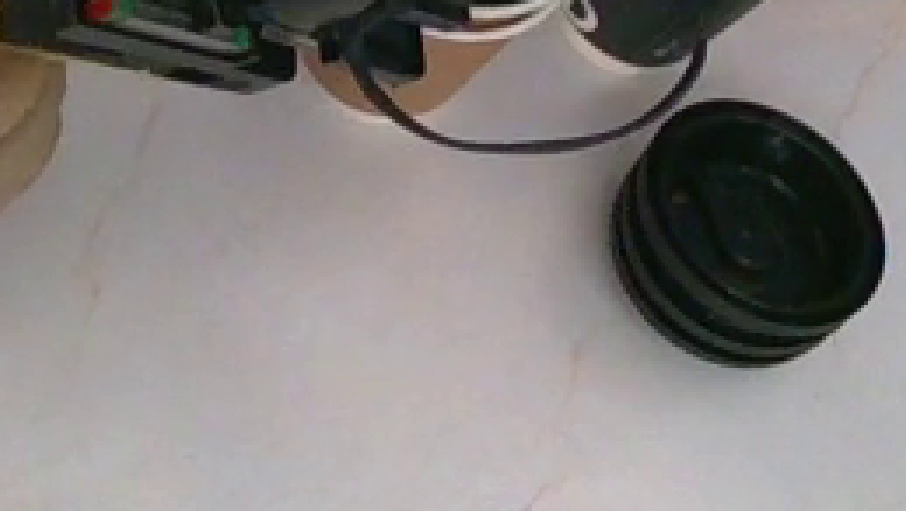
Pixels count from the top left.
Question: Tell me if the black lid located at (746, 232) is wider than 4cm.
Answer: yep

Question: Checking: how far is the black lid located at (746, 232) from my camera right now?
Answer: Its depth is about 47.6cm.

